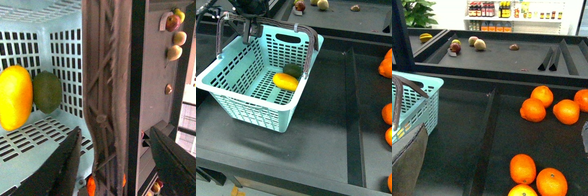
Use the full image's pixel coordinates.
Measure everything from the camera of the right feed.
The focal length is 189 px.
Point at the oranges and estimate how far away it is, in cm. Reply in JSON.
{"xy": [545, 102], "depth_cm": 74.5}
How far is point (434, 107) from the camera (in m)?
0.640
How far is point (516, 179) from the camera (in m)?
0.493
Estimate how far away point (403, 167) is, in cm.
7.7
